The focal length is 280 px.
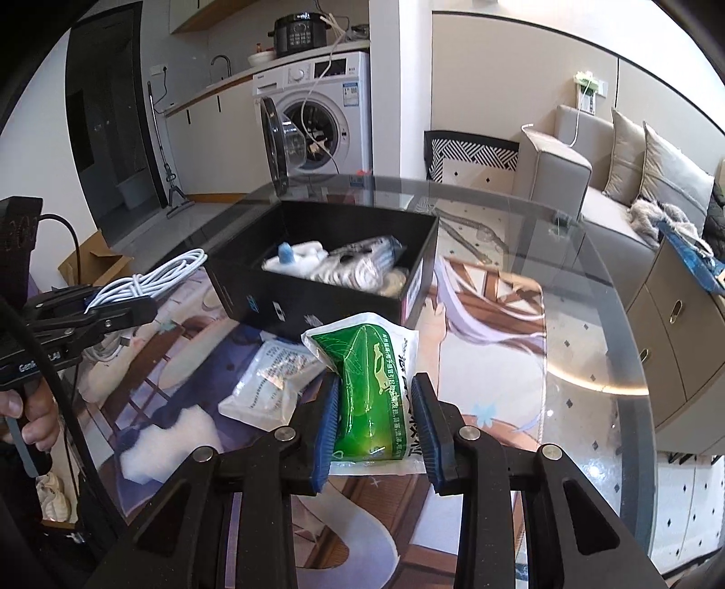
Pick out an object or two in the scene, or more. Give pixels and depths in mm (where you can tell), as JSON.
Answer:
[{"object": "glass table", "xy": [603, 325]}, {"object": "picture mat", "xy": [489, 363], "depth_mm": 208}, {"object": "green packet", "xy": [371, 384], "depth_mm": 107}]

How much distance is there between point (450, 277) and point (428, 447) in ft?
0.76

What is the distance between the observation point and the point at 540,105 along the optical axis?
3.109 feet

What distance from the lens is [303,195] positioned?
1.611 feet

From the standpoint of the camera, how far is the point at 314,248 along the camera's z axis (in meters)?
0.23

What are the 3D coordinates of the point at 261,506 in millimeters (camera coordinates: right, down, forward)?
(-26, 43, 47)

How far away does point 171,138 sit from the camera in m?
1.42

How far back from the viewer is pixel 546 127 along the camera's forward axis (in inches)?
40.17

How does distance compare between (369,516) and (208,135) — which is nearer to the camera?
(369,516)

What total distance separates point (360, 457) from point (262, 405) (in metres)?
0.12

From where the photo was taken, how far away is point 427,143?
4.382 ft

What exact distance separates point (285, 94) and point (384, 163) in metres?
0.59

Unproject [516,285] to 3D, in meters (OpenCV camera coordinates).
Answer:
(0.153, -0.030, 0.274)

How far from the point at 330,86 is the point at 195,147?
129.4 centimetres

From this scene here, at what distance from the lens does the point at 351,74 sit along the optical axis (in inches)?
31.37

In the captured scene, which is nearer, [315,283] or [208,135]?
[315,283]

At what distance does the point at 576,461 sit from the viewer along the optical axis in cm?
14.0
